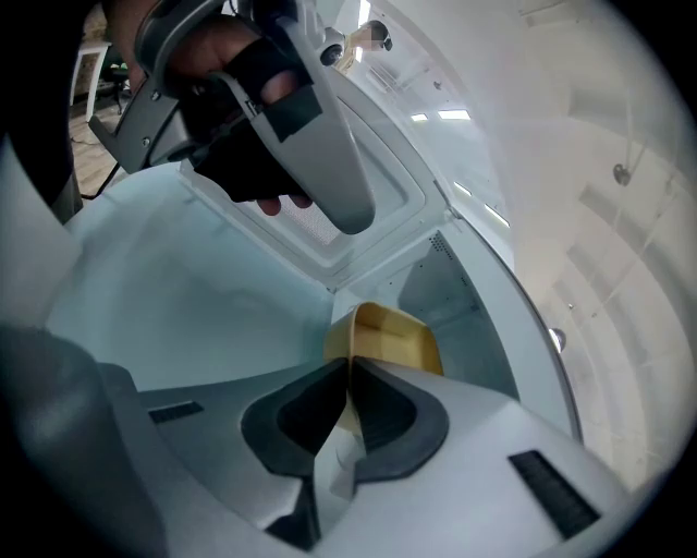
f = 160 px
How far apart, point to point, are point x=303, y=181 and the container at x=399, y=338, in inches? Answer in a sentence.
The direct distance between point x=303, y=181 and the container at x=399, y=338 works out to 7.8 inches.
Okay, point x=298, y=235 versus the container at x=399, y=338: which one's closer to the camera? Answer in a sentence.
Comparing point x=298, y=235 with the container at x=399, y=338, the nearer to the camera is the container at x=399, y=338.
Do you think point x=303, y=181 or point x=462, y=320 is closer to the camera? Answer in a sentence.
Checking point x=303, y=181 against point x=462, y=320, the one with less depth is point x=303, y=181.
How much distance separates the camera from point x=481, y=332, in inches? Tell me briefly.
The camera sees point x=481, y=332 at a depth of 11.7 inches.
